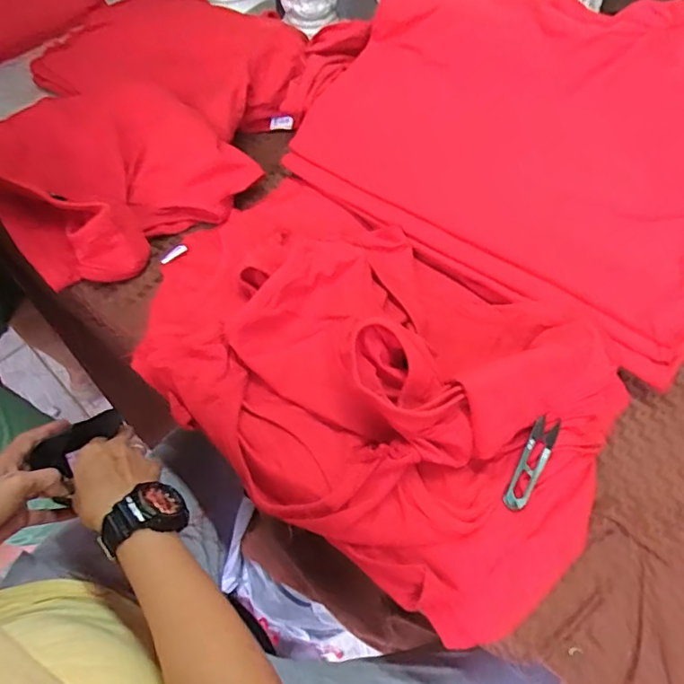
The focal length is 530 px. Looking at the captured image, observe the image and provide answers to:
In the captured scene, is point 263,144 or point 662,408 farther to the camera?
point 263,144

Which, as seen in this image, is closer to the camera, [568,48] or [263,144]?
[568,48]

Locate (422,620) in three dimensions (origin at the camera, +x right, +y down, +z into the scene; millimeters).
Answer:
(111, 387, 740)

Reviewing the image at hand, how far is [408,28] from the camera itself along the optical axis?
68.4cm

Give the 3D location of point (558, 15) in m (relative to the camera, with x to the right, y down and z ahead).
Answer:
(0.259, -0.389, 0.637)

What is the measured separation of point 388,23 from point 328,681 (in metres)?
0.782

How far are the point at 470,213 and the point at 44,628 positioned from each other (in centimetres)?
64.2

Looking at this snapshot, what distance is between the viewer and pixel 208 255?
0.646 meters

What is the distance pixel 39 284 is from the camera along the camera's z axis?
775 mm

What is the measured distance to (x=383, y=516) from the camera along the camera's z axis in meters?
0.485

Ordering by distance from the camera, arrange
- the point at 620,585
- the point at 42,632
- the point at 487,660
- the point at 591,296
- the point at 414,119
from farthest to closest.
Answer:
the point at 414,119
the point at 591,296
the point at 487,660
the point at 620,585
the point at 42,632

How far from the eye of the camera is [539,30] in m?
0.646

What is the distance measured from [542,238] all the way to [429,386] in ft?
1.001

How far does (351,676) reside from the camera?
0.560 m

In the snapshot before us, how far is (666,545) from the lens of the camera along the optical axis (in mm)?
494

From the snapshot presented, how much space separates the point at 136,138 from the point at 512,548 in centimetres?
66.7

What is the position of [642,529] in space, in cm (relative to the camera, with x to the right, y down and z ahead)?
(28.2, 17.6, 50.2)

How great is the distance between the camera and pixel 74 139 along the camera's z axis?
2.358 ft

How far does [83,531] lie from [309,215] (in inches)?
17.76

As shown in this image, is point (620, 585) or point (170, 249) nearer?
point (620, 585)

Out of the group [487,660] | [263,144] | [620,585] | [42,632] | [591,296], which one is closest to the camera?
[42,632]

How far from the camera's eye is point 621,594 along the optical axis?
47.4 cm
